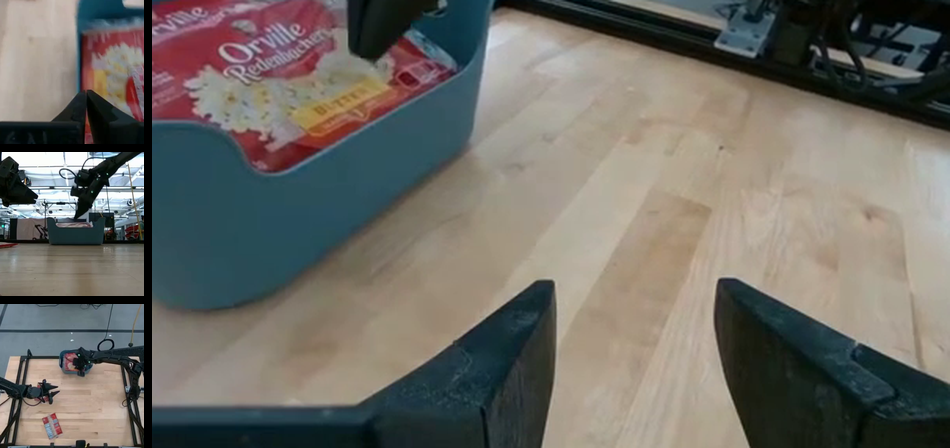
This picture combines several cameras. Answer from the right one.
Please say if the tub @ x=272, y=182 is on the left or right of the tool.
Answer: Left!
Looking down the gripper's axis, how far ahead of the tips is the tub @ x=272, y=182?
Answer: About 12.2 cm along the axis.
